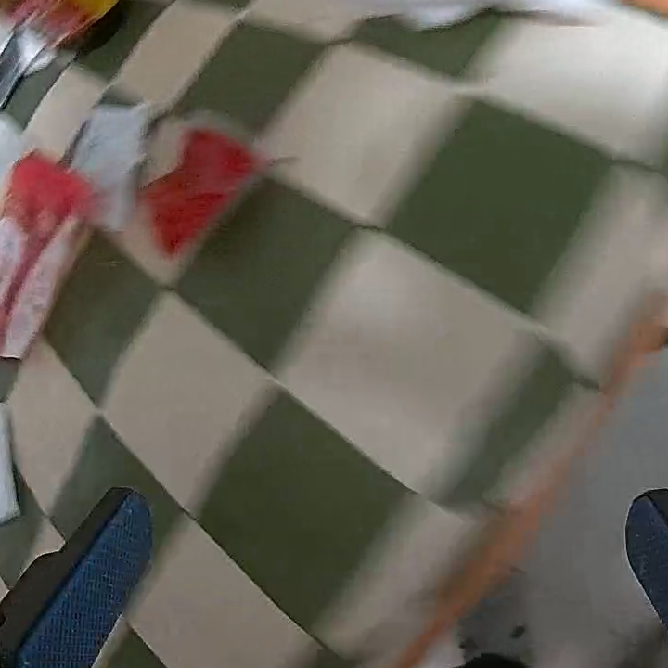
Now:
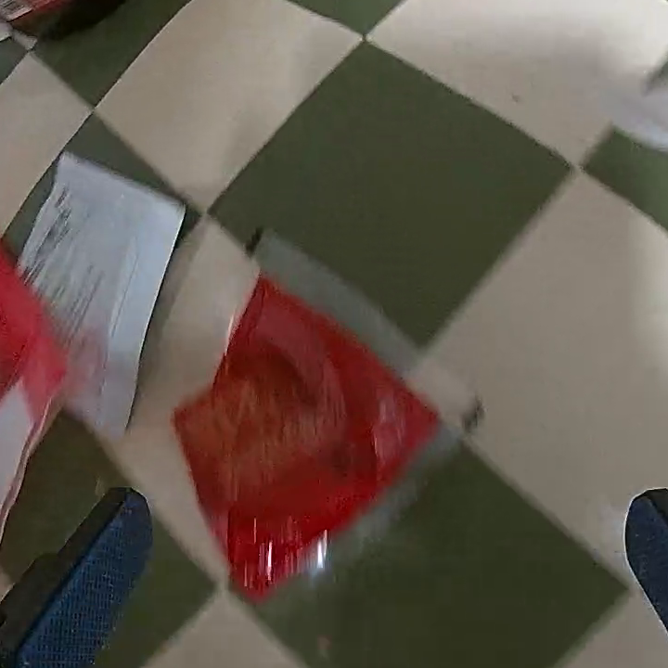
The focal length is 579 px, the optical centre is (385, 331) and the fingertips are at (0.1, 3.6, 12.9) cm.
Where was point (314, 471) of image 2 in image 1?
[205, 196]
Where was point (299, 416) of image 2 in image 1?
[199, 175]
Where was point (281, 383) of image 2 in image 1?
[195, 166]
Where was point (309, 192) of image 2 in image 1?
[214, 87]
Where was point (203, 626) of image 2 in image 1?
[154, 324]
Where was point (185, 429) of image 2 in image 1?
[154, 203]
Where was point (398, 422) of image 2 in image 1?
[242, 165]
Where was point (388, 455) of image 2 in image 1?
[237, 179]
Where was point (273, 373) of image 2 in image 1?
[192, 163]
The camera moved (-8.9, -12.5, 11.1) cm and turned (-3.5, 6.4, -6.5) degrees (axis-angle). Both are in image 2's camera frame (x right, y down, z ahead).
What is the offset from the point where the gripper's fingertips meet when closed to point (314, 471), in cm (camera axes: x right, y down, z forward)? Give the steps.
In image 1: (205, 196)
Lens distortion: small
Corrected for the turn = (205, 196) rotated by (3.5, -6.4, 6.5) degrees = (147, 127)
Parallax in y = 127 − 471 = -344 px
Pixels from centre = 127 − 331 = -204 px
Depth = (focal length × move down − pixels from centre × move ahead) / parallax = (579 × (-12.5) − (-204) × 11.1) / (-344) = (-7237.5 − (-2264.4)) / (-344) = -4973.1 / (-344) = 14.5 cm
Right of the camera = (x − centre x) × depth / focal length = (314 − 385) × 14.5 / 579 = -1.8 cm
Down from the camera = (y − centre y) × depth / focal length = (471 − 331) × 14.5 / 579 = 3.5 cm
From the fingertips = (right, down, depth) − fingertips = (-1.8, 3.5, 14.5) − (0.1, 3.6, 12.9) = (-1.9, -0.1, 1.6) cm
Between the fingers? no
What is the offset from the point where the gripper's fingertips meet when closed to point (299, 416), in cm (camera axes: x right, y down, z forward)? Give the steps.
In image 1: (199, 175)
Lens distortion: large, but it mostly cancels out here
Corrected for the turn = (199, 175) rotated by (3.5, -6.4, 6.5) degrees = (143, 104)
Parallax in y = 104 − 416 = -312 px
Pixels from centre = 104 − 331 = -227 px
Depth = (focal length × move down − pixels from centre × move ahead) / parallax = (579 × (-12.5) − (-227) × 11.1) / (-312) = (-7237.5 − (-2519.7)) / (-312) = -4717.8 / (-312) = 15.1 cm
Right of the camera = (x − centre x) × depth / focal length = (299 − 385) × 15.1 / 579 = -2.2 cm
Down from the camera = (y − centre y) × depth / focal length = (416 − 331) × 15.1 / 579 = 2.2 cm
From the fingertips = (right, down, depth) − fingertips = (-2.2, 2.2, 15.1) − (0.1, 3.6, 12.9) = (-2.3, -1.4, 2.2) cm
Between the fingers? no
